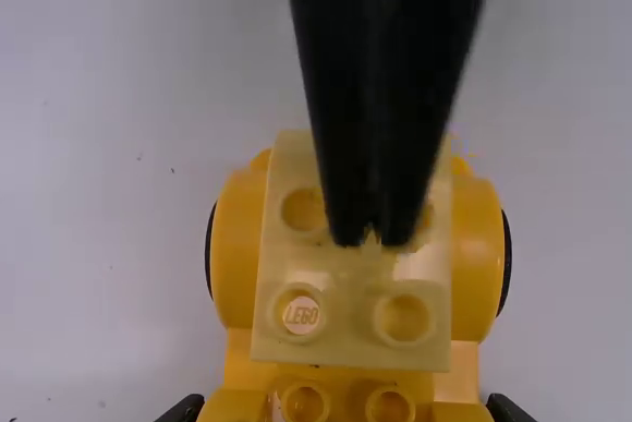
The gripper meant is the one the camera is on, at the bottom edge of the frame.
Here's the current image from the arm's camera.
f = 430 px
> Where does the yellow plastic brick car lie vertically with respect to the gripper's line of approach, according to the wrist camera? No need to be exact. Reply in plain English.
Shift 40 mm up to line up.
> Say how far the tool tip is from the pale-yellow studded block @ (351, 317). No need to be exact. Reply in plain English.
38 mm.
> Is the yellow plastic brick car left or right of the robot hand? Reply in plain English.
Left!
